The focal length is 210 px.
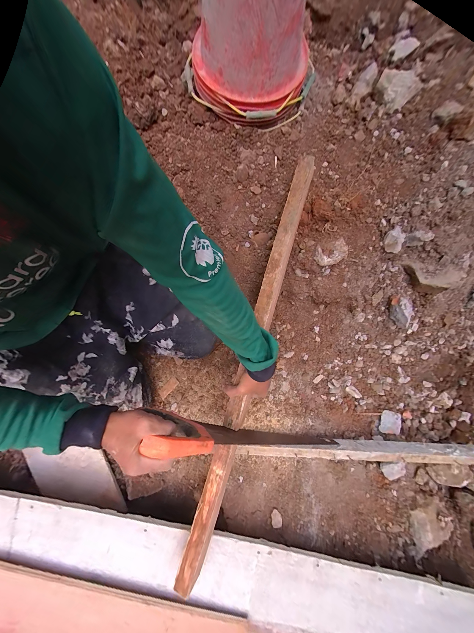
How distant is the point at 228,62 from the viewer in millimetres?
471

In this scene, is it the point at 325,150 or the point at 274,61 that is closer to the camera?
the point at 274,61

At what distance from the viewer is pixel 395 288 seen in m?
0.609

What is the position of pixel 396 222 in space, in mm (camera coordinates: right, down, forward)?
(420, -248, 549)

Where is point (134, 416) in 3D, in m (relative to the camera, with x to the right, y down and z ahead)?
(-0.152, 0.149, 0.310)

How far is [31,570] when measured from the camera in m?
0.475

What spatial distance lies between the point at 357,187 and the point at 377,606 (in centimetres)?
103.8

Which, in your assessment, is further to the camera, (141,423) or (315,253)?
(315,253)

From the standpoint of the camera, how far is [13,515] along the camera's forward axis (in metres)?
0.483

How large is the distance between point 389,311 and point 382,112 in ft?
1.766

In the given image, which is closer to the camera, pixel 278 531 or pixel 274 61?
pixel 274 61

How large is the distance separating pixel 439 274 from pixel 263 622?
96.8cm

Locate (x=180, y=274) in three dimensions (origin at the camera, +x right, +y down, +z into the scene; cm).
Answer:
(-7.1, -5.3, 26.2)

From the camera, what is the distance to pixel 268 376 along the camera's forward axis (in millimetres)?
426

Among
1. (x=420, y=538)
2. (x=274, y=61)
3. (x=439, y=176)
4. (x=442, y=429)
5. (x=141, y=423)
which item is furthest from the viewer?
(x=442, y=429)

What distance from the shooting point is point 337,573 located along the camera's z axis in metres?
0.493

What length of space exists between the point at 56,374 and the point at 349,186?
0.816m

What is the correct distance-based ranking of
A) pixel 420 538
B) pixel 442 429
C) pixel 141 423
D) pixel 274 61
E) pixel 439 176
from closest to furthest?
pixel 141 423
pixel 274 61
pixel 439 176
pixel 420 538
pixel 442 429

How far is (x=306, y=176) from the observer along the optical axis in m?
0.502

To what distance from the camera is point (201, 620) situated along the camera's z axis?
1.553 ft

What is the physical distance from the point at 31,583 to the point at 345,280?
1039mm

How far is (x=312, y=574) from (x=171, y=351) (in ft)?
2.060

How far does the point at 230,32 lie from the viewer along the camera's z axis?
0.435 metres
